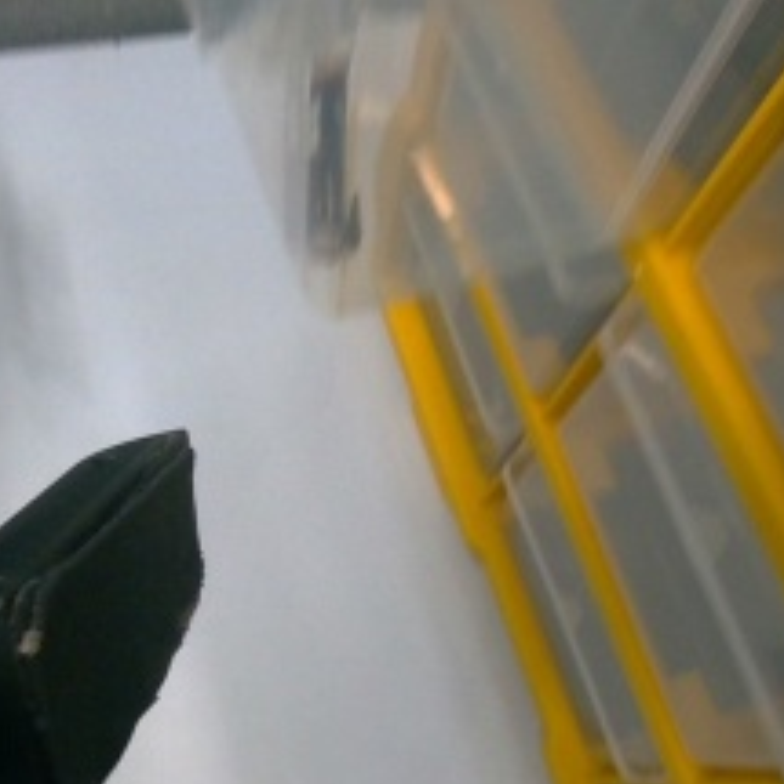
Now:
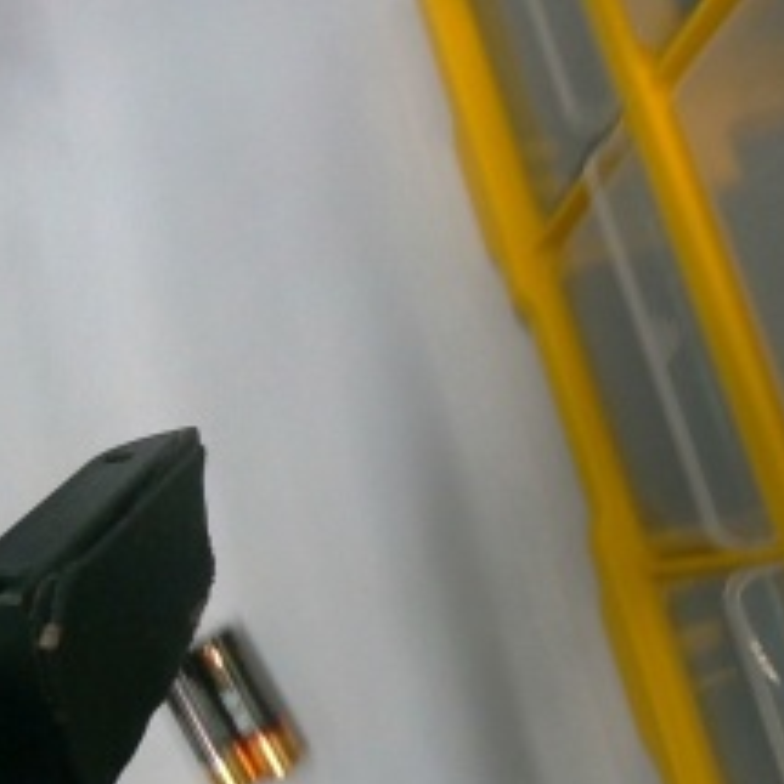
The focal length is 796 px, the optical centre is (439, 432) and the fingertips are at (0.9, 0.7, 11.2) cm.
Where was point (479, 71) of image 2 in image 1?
[428, 352]
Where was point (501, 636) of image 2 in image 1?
out of view
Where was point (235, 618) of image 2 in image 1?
out of view
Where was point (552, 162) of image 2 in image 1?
[489, 428]
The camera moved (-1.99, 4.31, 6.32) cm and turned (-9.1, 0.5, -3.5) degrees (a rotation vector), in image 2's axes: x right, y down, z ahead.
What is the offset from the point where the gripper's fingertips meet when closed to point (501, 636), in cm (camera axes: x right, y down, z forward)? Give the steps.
Match in image 1: out of view, so can't triangulate
Depth: about 28.3 cm
Right of the camera = (x - centre x) * depth / focal length = (501 - 439) * 28.3 / 796 = 2.2 cm
Down from the camera = (y - centre y) * depth / focal length = (636 - 432) * 28.3 / 796 = 7.3 cm
From the fingertips = (right, down, depth) - fingertips = (2.2, 7.3, 28.3) - (0.9, 0.7, 11.2) = (1.3, 6.6, 17.1) cm
Would the fingertips close on that exact spot? no
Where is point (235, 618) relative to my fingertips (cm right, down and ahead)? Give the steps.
Match in image 1: out of view, so can't triangulate
Depth: about 26.7 cm
Right of the camera = (x - centre x) * depth / focal length = (235 - 439) * 26.7 / 796 = -6.8 cm
Down from the camera = (y - centre y) * depth / focal length = (618 - 432) * 26.7 / 796 = 6.2 cm
From the fingertips = (right, down, depth) - fingertips = (-6.8, 6.2, 26.7) - (0.9, 0.7, 11.2) = (-7.7, 5.5, 15.5) cm
Would the fingertips close on that exact spot? no
